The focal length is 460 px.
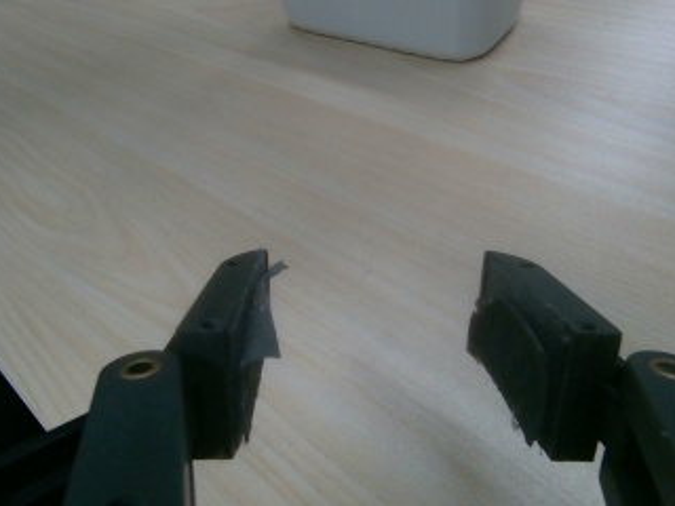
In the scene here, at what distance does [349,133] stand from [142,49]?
0.638 feet

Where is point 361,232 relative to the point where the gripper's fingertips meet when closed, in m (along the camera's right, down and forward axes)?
(0.002, -0.015, 0.078)

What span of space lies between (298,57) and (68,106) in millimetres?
153

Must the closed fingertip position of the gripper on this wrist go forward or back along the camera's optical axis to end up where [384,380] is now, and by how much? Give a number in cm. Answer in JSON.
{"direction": "forward", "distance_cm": 3.9}

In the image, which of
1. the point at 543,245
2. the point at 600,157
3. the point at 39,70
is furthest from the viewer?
the point at 39,70

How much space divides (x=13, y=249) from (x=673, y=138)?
0.304m

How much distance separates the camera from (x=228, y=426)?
72mm

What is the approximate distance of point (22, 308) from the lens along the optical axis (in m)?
0.196

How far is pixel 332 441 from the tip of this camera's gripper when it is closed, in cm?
6.1

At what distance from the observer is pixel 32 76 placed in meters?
0.330

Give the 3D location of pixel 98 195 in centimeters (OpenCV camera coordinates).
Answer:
(-12.4, -3.0, 23.5)

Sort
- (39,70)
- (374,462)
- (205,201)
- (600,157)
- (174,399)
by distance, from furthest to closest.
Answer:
(39,70)
(205,201)
(600,157)
(374,462)
(174,399)

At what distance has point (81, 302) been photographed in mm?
193

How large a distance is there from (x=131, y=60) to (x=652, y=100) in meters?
0.314

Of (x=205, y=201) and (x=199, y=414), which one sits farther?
(x=205, y=201)

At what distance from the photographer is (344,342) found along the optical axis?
162 millimetres

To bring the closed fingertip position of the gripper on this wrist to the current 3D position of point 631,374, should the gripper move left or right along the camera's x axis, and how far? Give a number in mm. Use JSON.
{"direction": "right", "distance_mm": 36}

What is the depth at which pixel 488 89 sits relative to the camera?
23.1 centimetres

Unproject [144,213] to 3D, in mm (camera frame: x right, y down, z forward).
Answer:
(-93, -19, 220)

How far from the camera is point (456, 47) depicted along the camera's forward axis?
0.242 metres

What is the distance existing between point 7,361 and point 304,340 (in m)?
0.122

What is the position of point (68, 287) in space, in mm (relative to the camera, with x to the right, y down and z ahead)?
(-118, 15, 199)

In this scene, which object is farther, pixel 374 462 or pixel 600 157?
pixel 600 157

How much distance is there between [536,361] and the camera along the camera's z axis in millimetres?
77

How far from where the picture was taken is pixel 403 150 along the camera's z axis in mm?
215

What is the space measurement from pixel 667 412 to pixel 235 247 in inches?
6.47

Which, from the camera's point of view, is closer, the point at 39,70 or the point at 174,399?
the point at 174,399
